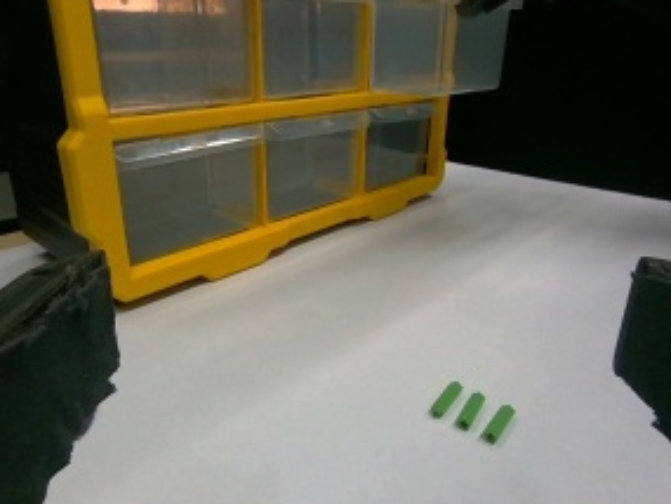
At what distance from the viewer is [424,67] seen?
1.404ft

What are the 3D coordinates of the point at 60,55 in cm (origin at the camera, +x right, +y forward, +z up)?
(-14.5, 26.3, 10.4)

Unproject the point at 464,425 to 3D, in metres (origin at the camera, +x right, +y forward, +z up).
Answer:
(0.060, 0.238, -0.080)

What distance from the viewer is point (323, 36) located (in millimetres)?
403

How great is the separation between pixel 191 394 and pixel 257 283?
0.128 m

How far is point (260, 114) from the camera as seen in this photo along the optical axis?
0.367 meters

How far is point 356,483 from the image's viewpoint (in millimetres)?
204

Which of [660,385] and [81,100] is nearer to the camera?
[660,385]

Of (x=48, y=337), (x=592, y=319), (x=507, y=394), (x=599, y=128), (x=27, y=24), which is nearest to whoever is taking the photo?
(x=48, y=337)

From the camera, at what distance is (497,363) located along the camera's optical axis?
28.6 centimetres

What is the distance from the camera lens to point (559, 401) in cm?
25.7

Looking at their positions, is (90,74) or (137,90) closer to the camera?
(90,74)

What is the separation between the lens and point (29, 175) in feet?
1.130

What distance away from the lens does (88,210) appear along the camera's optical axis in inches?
11.23

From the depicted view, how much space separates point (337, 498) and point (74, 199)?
0.214 m

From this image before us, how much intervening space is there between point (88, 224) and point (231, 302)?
4.01 inches

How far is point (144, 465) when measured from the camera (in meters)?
0.208

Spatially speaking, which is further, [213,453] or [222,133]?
[222,133]

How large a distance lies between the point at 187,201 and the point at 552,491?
0.271 meters

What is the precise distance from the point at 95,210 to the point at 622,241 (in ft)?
1.412

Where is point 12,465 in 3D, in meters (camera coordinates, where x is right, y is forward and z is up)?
(-0.045, 0.068, -0.029)

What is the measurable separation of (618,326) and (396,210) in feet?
0.808

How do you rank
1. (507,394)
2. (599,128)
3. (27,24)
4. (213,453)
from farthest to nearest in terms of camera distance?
1. (599,128)
2. (27,24)
3. (507,394)
4. (213,453)
